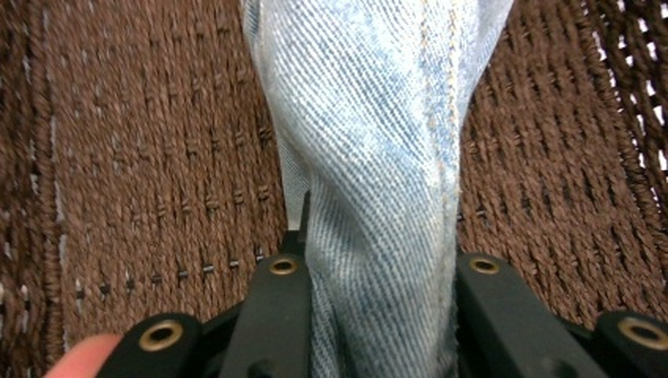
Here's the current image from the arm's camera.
Tell me the distance from the camera to the surface at 374,32. Use inches. Leave out the unit.
=> 2.6
Estimate how far the surface at 438,287 lies from the surface at 163,318 in the physical scene. Use inches. Leave out the unit.
=> 2.1
Estimate the camera's range to the surface at 566,309. Use inches. Leave out the unit.
=> 5.5
What's the 3D distance the surface at 454,320 to the surface at 359,19 in inches? Leave out the unit.
=> 2.5
Guess how far the surface at 25,79 is from the lens. Use inches. Leave out the unit.
=> 5.5
Estimate the distance between the camera and the surface at 438,287. Use inches. Leave out the unit.
=> 2.5
Find the distance between the surface at 374,32 and the surface at 566,309. Use inches. Leave out the unit.
=> 5.5
